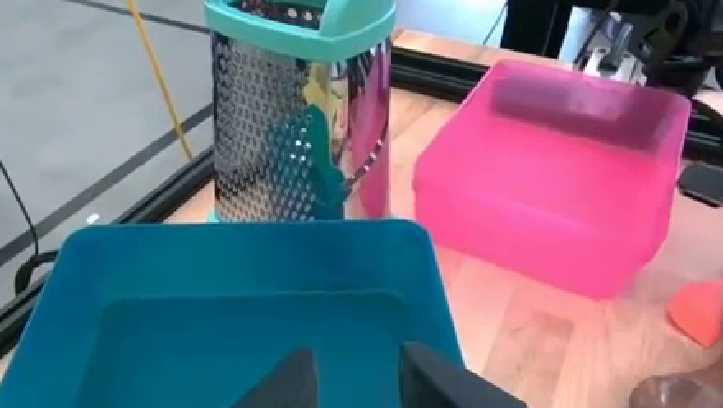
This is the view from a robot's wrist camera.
Query: lateral offset of the blue tray seen at 252,346 from the gripper fingers?
Result: I'd say 1.9 in left.
Query: So how far away from us is the blue tray seen at 252,346 in this picture?
Result: Around 15.1 in.
